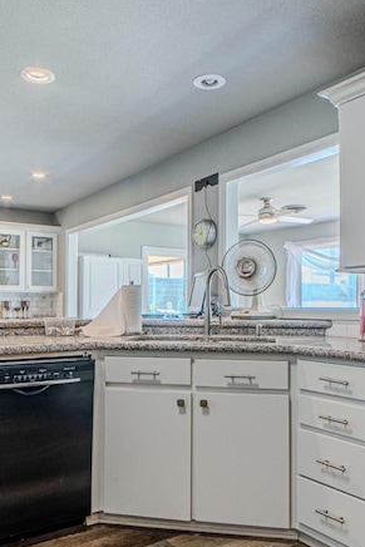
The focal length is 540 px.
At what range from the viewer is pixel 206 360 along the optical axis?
2.44m

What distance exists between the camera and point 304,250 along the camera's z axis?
26.9 feet

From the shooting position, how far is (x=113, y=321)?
9.85ft

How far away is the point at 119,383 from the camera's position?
8.32 feet

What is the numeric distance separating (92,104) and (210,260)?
4.47ft

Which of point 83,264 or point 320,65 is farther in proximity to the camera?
point 83,264

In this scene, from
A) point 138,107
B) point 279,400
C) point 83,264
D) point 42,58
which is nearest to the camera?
point 279,400

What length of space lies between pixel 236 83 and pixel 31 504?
251cm

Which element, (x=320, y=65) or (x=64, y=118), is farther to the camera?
(x=64, y=118)

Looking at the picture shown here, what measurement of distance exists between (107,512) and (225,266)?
1.60 m

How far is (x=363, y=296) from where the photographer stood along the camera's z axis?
2.86m

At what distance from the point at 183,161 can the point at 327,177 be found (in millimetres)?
1656

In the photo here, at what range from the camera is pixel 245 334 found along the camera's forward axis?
3.09m

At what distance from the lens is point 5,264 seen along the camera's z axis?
22.5 feet

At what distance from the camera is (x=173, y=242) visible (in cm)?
823

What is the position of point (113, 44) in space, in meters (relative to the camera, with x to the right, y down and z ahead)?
(-0.35, -1.15, 2.76)

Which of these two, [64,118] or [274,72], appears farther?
[64,118]

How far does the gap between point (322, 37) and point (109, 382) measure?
1972mm

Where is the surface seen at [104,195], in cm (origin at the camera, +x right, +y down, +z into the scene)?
(-85, -84, 586)

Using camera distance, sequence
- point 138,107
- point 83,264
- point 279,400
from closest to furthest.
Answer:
point 279,400 < point 138,107 < point 83,264

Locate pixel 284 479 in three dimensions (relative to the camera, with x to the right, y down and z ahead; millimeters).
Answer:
(453, 924, 2350)

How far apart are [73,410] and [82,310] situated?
178 inches

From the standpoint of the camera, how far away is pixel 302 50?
9.21 feet
